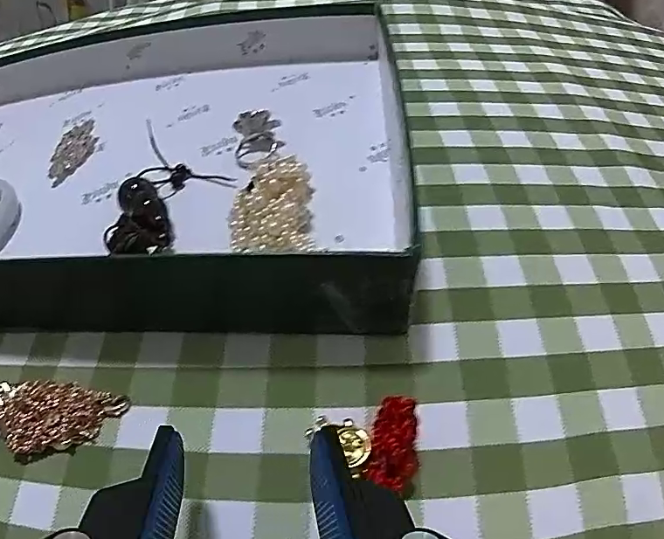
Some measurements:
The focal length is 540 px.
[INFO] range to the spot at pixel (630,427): 140 millimetres
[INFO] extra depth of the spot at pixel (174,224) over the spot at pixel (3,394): 59 millimetres
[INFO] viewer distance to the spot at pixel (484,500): 129 millimetres
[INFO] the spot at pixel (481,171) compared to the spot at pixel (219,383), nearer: the spot at pixel (219,383)
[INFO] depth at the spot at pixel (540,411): 147 millimetres
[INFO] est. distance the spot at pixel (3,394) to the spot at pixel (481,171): 208 millimetres
